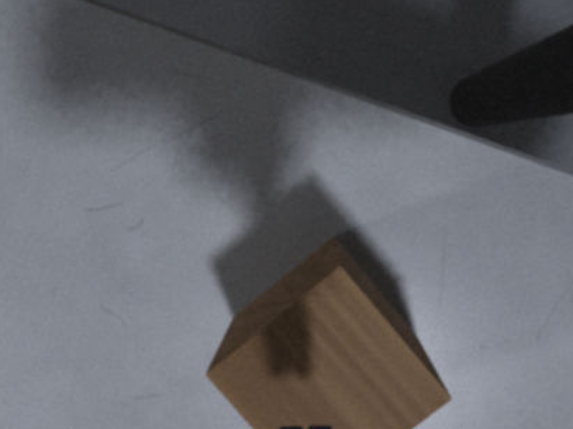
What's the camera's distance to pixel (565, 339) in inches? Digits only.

7.1

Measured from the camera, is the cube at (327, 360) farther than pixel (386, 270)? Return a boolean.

false

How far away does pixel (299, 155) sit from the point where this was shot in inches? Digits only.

6.9

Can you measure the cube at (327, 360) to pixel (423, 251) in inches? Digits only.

2.5

